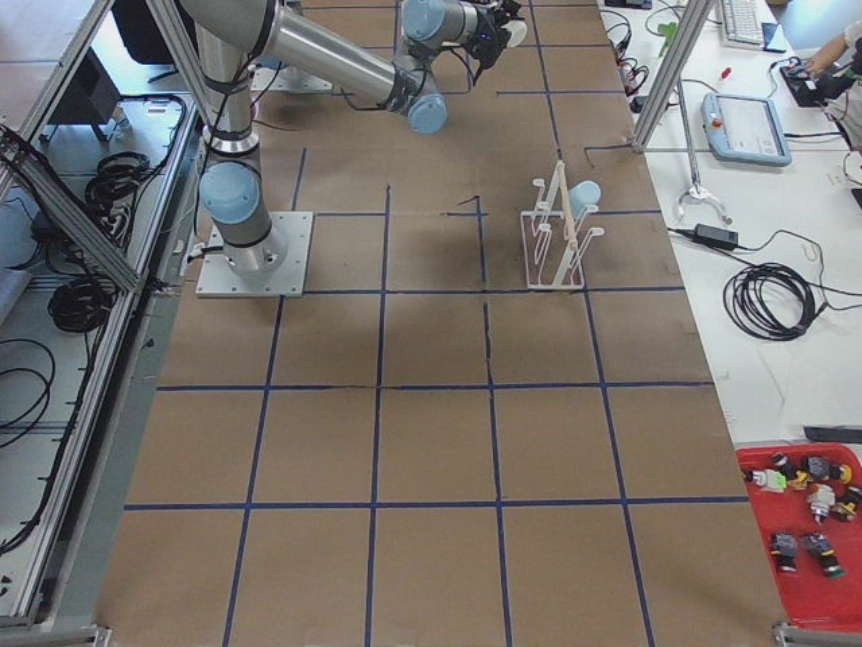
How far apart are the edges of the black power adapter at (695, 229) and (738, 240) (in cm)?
11.5
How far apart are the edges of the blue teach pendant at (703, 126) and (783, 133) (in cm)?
23.4
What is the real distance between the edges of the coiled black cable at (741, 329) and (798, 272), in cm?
23.4
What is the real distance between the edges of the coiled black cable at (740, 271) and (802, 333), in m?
0.20
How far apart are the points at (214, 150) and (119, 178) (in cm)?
151.9
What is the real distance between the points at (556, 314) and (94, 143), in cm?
238.0
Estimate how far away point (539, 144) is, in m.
1.42
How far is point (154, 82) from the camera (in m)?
2.84
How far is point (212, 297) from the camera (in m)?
1.18
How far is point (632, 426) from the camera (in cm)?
101.2
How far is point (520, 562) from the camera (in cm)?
89.4
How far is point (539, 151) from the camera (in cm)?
140.6
